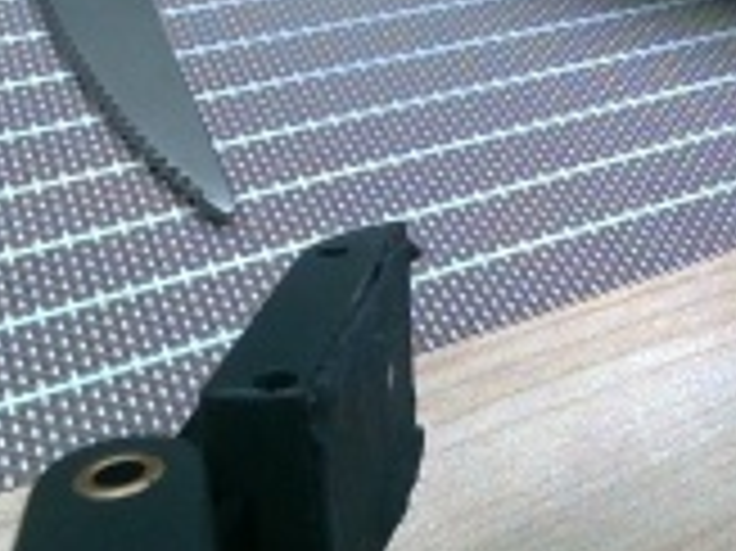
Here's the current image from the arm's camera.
Give an estimate of the distance between point column 485, row 548 and point column 593, row 422.
(1) 4.0 centimeters
(2) 2.4 centimeters
(2)
Would you say point column 33, row 336 is behind point column 485, row 548, depth-wise, from the camera's view?
(1) No
(2) Yes
(2)
Where along the depth axis is point column 675, row 530, counting from the camera?
(1) 12.2 centimeters
(2) 23.6 centimeters
(1)
What distance separates point column 675, row 530 from point column 435, row 47?
(1) 10.2 centimeters
(2) 48.1 centimeters
(3) 22.2 centimeters
(1)
Point column 295, row 33 or point column 593, row 422: which one is farther away from the camera?
(1) point column 593, row 422
(2) point column 295, row 33
(2)
Looking at this photo, what's the depth of point column 444, row 65?
(1) 18.2 centimeters
(2) 38.4 centimeters
(3) 81.2 centimeters
(4) 171.6 centimeters
(1)
Where along the depth axis is point column 435, row 47, counting from the camera?
(1) 10.8 centimeters
(2) 6.3 centimeters
(3) 18.5 centimeters
(4) 31.8 centimeters
(3)
